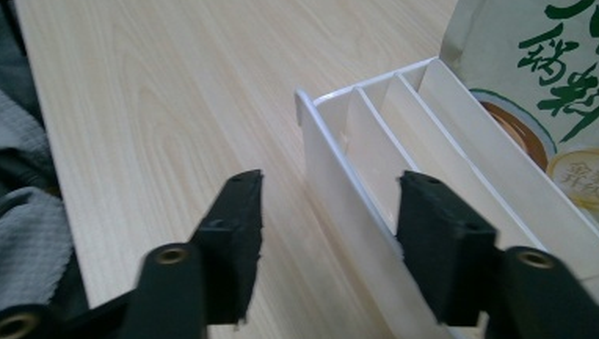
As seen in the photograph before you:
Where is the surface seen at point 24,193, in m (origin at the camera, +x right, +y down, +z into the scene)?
(-0.219, 0.019, 0.268)

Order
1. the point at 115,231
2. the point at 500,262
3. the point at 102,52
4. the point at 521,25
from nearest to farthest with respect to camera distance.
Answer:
the point at 500,262, the point at 521,25, the point at 115,231, the point at 102,52

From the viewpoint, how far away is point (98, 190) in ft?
0.702

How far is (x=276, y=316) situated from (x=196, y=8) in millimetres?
269

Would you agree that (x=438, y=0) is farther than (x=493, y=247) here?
Yes

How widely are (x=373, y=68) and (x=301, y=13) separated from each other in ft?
0.291

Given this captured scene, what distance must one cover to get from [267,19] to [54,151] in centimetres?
19.7

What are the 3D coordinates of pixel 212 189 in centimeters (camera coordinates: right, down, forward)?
(-5.5, 1.3, 21.7)

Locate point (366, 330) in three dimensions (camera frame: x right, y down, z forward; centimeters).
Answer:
(3.5, 8.4, 17.8)

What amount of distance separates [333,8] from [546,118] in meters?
0.220

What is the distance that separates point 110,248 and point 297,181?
117mm

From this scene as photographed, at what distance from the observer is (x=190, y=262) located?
0.065 m

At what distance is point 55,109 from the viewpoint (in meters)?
0.246

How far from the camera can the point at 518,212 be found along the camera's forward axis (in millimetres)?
168

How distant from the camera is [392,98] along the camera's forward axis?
205 millimetres

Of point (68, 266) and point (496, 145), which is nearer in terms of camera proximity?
point (496, 145)

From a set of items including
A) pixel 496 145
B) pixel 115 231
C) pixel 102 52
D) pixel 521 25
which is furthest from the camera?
pixel 102 52

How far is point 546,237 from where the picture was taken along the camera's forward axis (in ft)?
0.517

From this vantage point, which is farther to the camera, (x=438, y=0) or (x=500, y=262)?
(x=438, y=0)

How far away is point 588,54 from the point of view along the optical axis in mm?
128

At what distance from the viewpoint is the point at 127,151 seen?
22.9cm

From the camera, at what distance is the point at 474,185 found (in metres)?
0.175

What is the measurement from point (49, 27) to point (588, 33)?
0.368m
